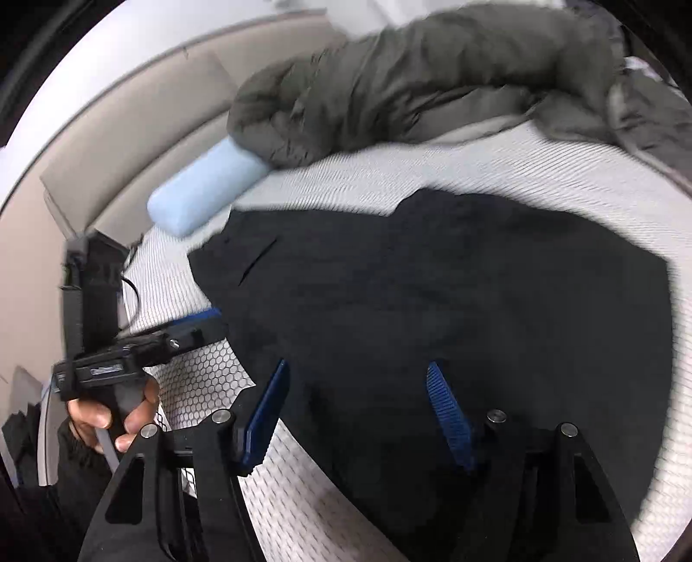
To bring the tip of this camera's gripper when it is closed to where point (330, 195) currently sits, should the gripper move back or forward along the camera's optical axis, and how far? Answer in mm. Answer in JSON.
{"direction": "forward", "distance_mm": 310}

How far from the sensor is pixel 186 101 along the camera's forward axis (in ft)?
2.350

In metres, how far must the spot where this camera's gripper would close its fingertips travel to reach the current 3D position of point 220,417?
0.071

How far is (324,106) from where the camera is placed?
0.481 metres

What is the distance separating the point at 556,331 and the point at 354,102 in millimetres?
548

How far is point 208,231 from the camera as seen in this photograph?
1.675 ft

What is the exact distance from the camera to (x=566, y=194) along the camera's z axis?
0.808 feet

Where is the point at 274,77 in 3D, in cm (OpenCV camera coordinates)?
(-22.8, -62.9, 55.1)

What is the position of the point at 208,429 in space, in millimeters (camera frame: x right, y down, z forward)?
(-48, 44, 70)

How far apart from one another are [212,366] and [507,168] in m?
0.472

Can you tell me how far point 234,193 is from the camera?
60.4cm

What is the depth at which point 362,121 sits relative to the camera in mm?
487

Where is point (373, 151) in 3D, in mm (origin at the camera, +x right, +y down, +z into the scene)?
(40, -304, 507)

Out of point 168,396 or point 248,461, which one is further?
point 168,396

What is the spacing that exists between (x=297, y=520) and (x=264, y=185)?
2.181 feet

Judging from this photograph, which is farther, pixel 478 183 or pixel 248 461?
pixel 478 183

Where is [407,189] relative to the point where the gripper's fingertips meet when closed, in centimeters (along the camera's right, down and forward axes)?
(7.9, -19.6, 24.4)

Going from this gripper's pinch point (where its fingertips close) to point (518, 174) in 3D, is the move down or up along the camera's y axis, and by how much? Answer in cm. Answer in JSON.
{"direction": "up", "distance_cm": 21.3}

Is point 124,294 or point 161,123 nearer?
point 124,294

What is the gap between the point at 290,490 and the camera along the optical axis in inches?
5.65

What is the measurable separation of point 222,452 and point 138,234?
41.27 inches

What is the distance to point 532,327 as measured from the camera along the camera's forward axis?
0.514ft

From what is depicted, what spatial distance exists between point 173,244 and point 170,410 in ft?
1.502

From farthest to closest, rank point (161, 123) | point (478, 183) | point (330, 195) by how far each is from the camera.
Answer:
point (161, 123) → point (330, 195) → point (478, 183)

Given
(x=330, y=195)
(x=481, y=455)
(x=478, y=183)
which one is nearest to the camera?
(x=481, y=455)

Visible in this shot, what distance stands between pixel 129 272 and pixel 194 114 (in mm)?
720

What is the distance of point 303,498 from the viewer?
0.138 m
